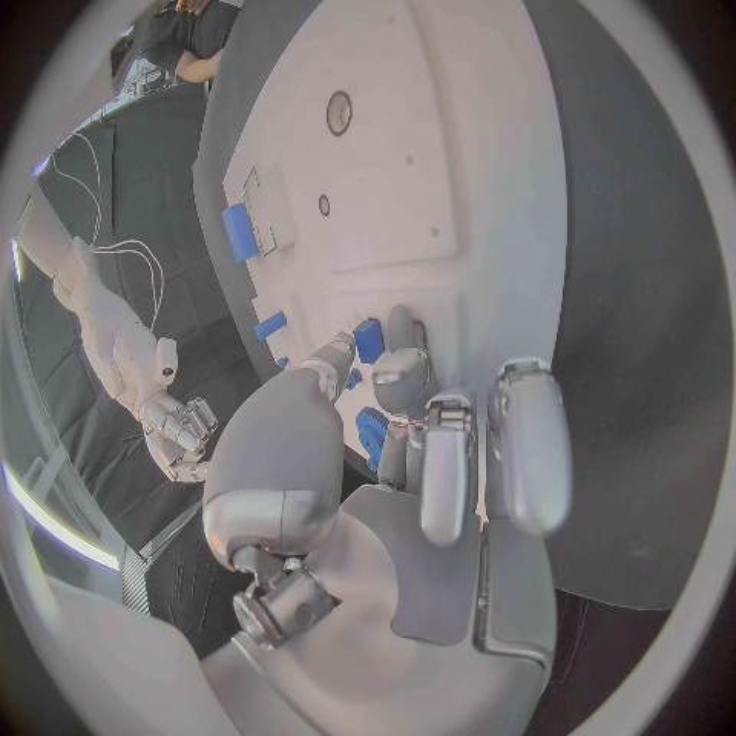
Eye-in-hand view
Q: If I'm looking through this camera, how far away is the spot at pixel x=523, y=272?
A: 7.5 centimeters
Q: Taking depth into account, what's the distance between the spot at pixel x=193, y=279 and the spot at pixel x=397, y=305?
A: 111.0 centimeters
Q: Quick one: depth of the spot at pixel x=397, y=305?
A: 12.4 centimeters
Q: Is the distance from the camera to the spot at pixel x=319, y=221 greater than the distance to the spot at pixel x=446, y=282? Return a boolean.
A: true
Q: please estimate depth for the spot at pixel x=193, y=279
A: 74.4 centimeters
